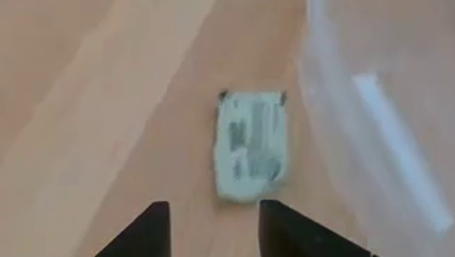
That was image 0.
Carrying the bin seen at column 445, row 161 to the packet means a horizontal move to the left in the frame.
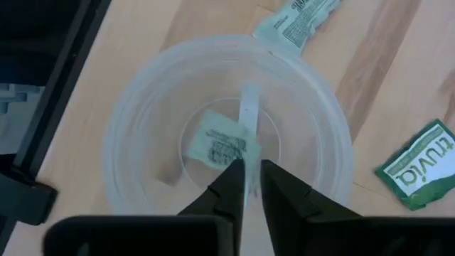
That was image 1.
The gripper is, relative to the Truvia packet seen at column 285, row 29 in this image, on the left.
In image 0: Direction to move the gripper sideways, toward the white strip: right.
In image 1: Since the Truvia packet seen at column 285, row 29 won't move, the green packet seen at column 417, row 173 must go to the left in the image to meet it.
